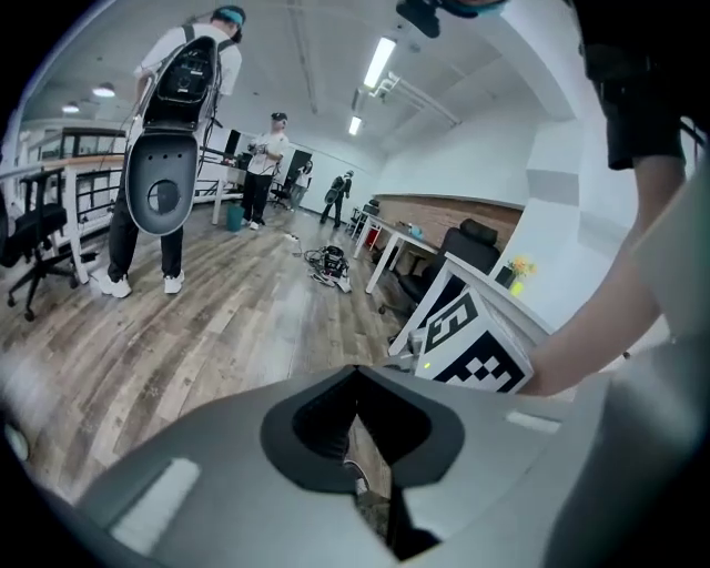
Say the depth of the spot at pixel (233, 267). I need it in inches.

47.5 in

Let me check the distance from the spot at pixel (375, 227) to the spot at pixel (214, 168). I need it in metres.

3.267 m

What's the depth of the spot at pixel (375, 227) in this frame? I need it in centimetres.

384.9 cm

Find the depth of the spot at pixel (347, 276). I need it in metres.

1.935 m

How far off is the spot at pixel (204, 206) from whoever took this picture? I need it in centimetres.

211.0 cm

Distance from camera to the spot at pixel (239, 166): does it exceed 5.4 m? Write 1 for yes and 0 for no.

0

